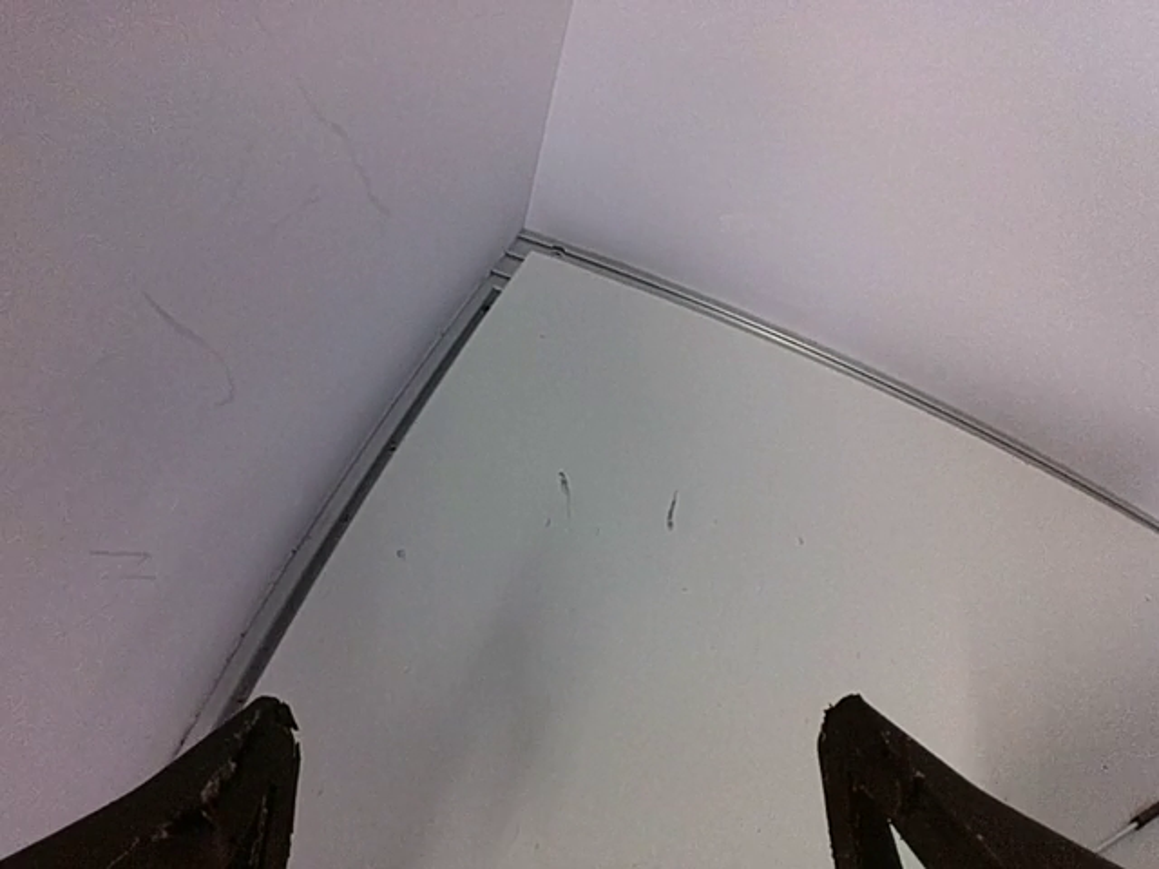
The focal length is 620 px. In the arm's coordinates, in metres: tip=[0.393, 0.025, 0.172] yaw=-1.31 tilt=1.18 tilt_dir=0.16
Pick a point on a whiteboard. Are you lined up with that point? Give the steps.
Whiteboard: pixel (649, 534)
Where the gripper would land if lowered straight down: (472, 816)
Error right in the picture ≈ 0.086 m
Error up in the picture ≈ 0.151 m
Picture right, in the arm's axes = (cos(yaw), sin(yaw)) = (cos(-1.31), sin(-1.31)) = (0.258, -0.966)
Picture up, in the arm's axes = (-sin(yaw), cos(yaw)) = (0.966, 0.258)
Move = error right * picture right + error up * picture up = 0.086 * (0.258, -0.966) + 0.151 * (0.966, 0.258) = (0.168, -0.044) m
Goal = tip + move = (0.393, 0.025) + (0.168, -0.044) = (0.561, -0.019) m
Distance to move = sqrt(0.168^2 + (-0.044)^2) = 0.174 m
Lined up (within 0.02 m)? 0.174 >= 0.02, so no
